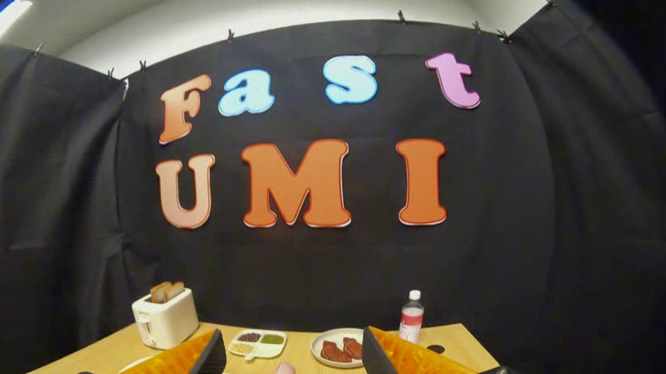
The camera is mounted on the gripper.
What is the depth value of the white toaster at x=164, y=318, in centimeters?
about 47.9 cm
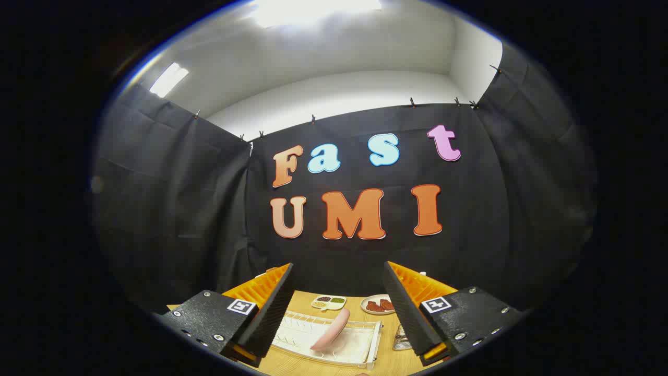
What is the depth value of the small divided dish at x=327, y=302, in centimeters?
about 64.9 cm
